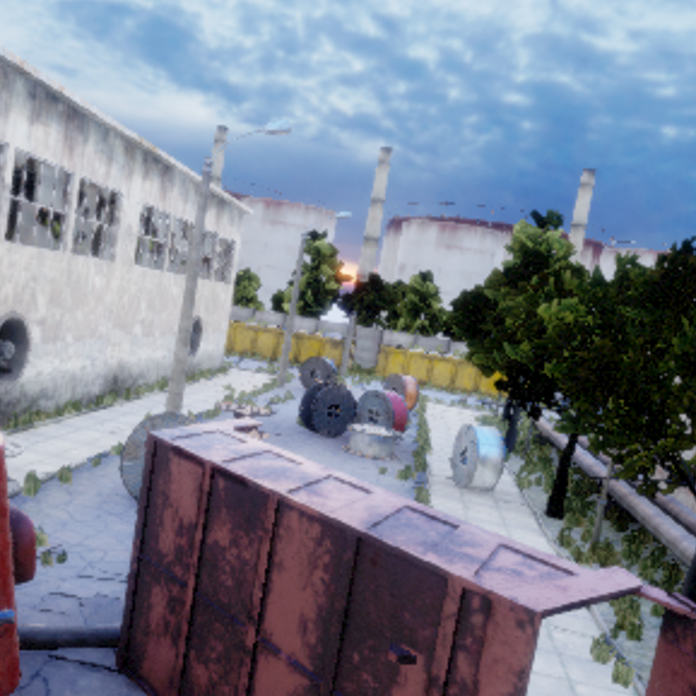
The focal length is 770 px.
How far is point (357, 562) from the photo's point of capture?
6785 millimetres

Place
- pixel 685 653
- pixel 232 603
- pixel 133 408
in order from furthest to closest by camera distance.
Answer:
pixel 133 408 → pixel 232 603 → pixel 685 653

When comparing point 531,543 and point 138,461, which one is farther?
point 531,543

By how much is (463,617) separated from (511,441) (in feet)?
94.7

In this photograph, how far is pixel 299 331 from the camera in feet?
206

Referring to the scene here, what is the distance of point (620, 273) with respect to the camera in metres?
20.9

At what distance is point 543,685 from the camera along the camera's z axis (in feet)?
37.8

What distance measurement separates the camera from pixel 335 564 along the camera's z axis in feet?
22.9

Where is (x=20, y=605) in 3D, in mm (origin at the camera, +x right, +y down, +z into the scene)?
(-4849, 3831, 10757)

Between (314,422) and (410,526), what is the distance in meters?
22.3

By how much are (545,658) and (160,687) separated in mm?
6639

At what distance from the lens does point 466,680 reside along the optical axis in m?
5.90

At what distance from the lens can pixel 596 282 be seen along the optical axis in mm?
21923

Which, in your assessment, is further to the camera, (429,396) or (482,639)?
(429,396)

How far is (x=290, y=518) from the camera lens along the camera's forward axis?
7.45 m

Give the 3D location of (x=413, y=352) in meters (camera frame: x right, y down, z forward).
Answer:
(4.77, 0.59, 60.33)

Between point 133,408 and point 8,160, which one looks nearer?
point 8,160

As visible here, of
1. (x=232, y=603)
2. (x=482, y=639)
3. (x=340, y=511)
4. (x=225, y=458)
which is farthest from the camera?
(x=225, y=458)

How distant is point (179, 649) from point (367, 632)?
2991 mm

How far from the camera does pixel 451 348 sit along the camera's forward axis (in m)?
67.4

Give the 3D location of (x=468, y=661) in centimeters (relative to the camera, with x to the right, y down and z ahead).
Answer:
(90, 242, 591)

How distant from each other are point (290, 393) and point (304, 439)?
10984mm

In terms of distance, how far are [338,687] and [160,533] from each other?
10.7 ft
